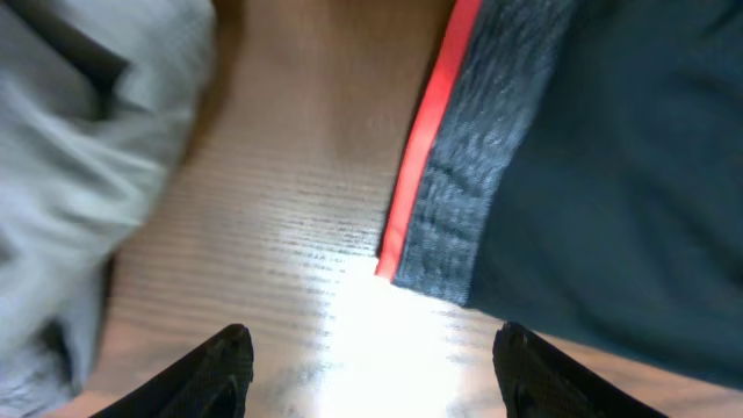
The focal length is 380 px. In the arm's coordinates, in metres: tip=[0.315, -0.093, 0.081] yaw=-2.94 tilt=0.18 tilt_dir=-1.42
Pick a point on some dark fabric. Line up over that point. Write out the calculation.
Dark fabric: pixel (519, 27)
Going straight down, the gripper lands at: (370, 225)
Offset right in the image: about 0.061 m
Offset up in the image: about 0.090 m
Image right, in the arm's axes = (cos(yaw), sin(yaw)) = (cos(-2.94), sin(-2.94)) = (-0.980, -0.200)
Image up, in the arm's axes = (-sin(yaw), cos(yaw)) = (0.200, -0.980)
Move = offset right * image right + offset up * image up = 0.061 * (-0.980, -0.200) + 0.090 * (0.200, -0.980) = (-0.042, -0.100) m
New position = tip + move = (0.315, -0.093) + (-0.042, -0.100) = (0.273, -0.193) m
Distance to move = sqrt((-0.042)^2 + (-0.100)^2) = 0.108 m
Lined up before moving (within 0.02 m)? 0.108 >= 0.02, so no
